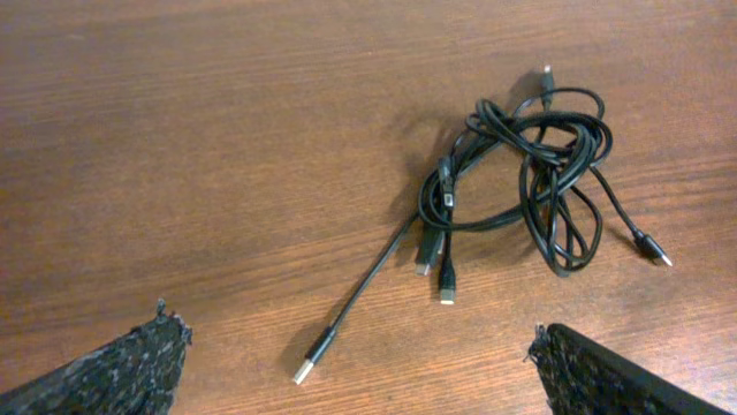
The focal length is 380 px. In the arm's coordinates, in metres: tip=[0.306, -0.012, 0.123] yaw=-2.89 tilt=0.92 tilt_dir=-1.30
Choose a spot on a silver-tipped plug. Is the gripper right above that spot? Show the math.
Silver-tipped plug: at (306, 369)
Where the gripper would land: (372, 370)
Gap right in the picture ≈ -0.035 m
Gap up in the picture ≈ 0.000 m
Picture right, in the arm's axes = (cos(yaw), sin(yaw)) = (cos(-2.89), sin(-2.89)) = (-0.969, -0.249)
Picture up, in the arm's axes = (-sin(yaw), cos(yaw)) = (0.249, -0.969)
Move = gap right × picture right + gap up × picture up = -0.035 × (-0.969, -0.249) + 0.000 × (0.249, -0.969) = (0.034, 0.009) m
Target = tip + move = (0.306, -0.012) + (0.034, 0.009) = (0.340, -0.003) m
Distance to move = √(0.034² + 0.009²) = 0.035 m
Lined up (within 0.02 m)? 0.035 ≥ 0.02, so no
